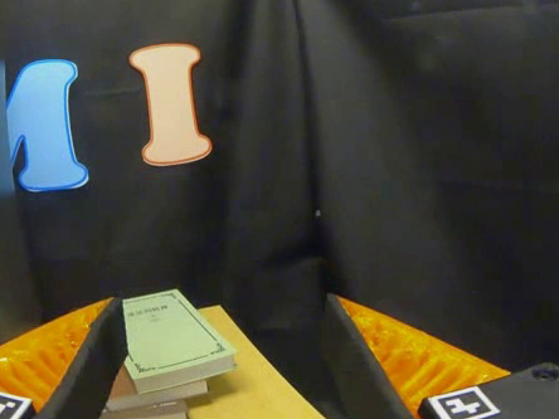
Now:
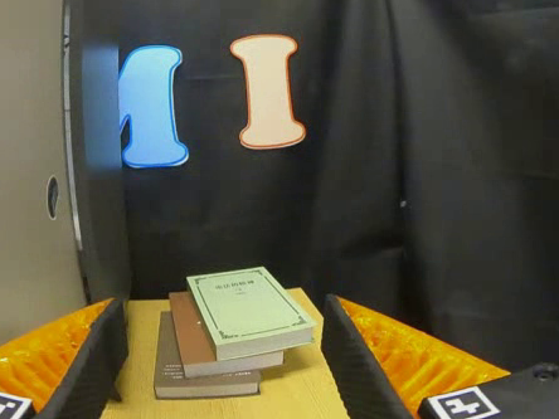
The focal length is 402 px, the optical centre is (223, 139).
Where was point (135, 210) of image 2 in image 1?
[35, 236]
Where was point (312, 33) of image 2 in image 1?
[218, 41]
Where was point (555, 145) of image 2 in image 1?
[478, 150]
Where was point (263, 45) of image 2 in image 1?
[165, 56]
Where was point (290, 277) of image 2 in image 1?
[206, 298]
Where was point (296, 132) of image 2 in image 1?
[201, 146]
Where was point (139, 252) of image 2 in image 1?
[43, 279]
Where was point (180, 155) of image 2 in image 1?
[80, 176]
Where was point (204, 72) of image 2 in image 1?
[102, 86]
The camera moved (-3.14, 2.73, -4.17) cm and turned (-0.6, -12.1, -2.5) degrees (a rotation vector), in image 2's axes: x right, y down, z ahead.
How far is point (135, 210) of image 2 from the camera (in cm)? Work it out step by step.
Match in image 1: (35, 236)
Lens distortion: too large to triangulate
Estimated depth ~ 82.7 cm
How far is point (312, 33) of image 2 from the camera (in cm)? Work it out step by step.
Match in image 1: (218, 41)
Lens distortion: too large to triangulate
Estimated depth ~ 90.0 cm
